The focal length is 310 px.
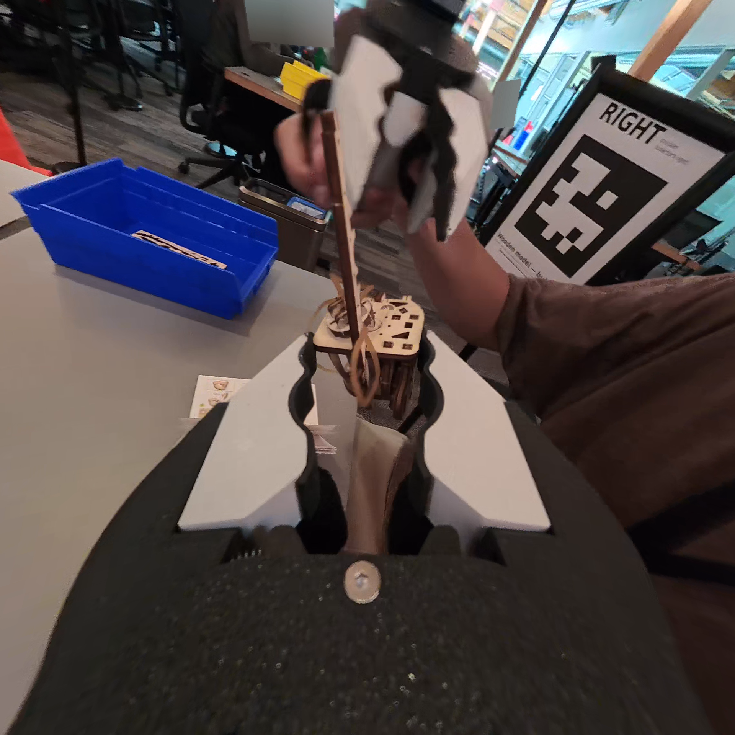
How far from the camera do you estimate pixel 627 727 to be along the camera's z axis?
0.121ft

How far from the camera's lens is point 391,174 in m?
0.21

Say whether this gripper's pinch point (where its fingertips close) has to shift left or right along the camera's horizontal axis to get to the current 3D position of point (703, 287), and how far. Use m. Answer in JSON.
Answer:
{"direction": "right", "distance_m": 0.332}

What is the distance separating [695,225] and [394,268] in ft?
6.59

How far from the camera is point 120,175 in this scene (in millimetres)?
546

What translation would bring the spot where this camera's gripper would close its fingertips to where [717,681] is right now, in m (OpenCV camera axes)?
(0.223, 0.215, 0.044)

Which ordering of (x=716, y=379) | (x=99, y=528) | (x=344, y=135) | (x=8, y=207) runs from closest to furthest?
1. (x=344, y=135)
2. (x=716, y=379)
3. (x=99, y=528)
4. (x=8, y=207)

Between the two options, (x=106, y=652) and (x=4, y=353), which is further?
(x=4, y=353)

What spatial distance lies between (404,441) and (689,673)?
0.39 metres

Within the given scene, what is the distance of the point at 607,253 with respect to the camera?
1.484 feet

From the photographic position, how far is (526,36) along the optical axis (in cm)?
450.9

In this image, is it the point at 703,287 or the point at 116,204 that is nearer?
the point at 703,287

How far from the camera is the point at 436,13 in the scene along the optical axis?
0.18 meters

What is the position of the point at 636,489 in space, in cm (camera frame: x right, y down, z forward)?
(24.9, 11.3, 28.5)

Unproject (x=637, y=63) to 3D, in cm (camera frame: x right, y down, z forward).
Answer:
(247.9, -279.5, 283.4)

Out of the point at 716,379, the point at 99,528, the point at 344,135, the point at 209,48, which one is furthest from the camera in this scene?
the point at 209,48

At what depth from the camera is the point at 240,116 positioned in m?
1.63

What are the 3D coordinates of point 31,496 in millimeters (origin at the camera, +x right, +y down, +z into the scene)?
(-312, 120, 287)

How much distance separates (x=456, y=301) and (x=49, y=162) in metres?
2.43

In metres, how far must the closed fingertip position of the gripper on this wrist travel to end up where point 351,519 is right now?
0.33

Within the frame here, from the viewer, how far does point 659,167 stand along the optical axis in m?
0.40

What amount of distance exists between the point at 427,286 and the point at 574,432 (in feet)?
0.80

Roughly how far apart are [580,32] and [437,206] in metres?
7.28

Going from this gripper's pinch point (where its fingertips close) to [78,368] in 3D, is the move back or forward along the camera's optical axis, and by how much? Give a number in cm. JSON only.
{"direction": "forward", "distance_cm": 22.6}

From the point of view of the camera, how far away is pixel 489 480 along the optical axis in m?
0.07

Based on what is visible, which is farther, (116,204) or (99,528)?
(116,204)

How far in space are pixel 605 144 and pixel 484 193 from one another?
155.42 inches
